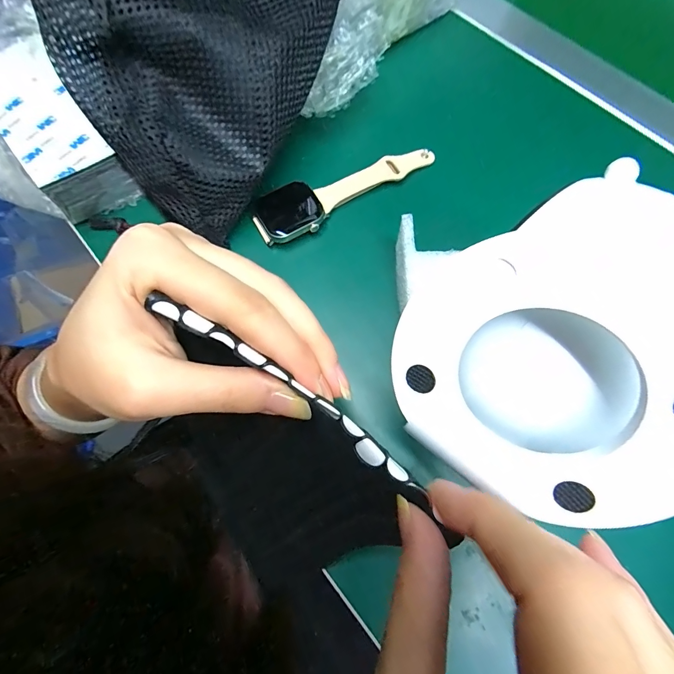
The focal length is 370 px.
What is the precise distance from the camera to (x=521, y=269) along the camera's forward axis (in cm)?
9.5

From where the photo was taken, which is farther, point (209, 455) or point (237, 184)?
point (209, 455)

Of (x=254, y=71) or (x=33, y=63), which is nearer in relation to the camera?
(x=254, y=71)

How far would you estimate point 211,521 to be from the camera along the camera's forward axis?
0.28m

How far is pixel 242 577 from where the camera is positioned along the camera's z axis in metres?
0.27

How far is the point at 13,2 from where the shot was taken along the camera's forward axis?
0.785 ft

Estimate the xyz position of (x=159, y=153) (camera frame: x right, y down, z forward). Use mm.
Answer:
(-91, -94, 188)

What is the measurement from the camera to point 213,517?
282 mm

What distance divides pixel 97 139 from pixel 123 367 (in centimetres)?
19.5

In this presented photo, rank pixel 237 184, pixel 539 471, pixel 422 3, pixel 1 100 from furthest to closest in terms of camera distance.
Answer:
pixel 422 3
pixel 1 100
pixel 237 184
pixel 539 471

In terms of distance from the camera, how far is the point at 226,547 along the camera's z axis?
0.28 meters

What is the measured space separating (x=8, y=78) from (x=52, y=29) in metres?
0.11

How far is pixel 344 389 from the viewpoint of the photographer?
12.6 centimetres

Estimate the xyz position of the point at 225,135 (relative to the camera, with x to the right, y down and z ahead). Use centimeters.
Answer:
(-6.3, -11.4, 20.9)

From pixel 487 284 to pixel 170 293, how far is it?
3.63 inches

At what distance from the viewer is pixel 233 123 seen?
205mm

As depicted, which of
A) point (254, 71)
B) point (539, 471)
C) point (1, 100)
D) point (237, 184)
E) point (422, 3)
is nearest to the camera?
point (539, 471)

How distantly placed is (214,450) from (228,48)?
0.26m

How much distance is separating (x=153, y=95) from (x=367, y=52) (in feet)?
0.46

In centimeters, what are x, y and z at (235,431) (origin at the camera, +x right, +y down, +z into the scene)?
(-8.1, 7.4, 29.1)

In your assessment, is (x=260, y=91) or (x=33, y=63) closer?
(x=260, y=91)

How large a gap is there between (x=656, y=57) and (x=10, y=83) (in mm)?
1069

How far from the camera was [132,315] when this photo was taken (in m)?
0.11
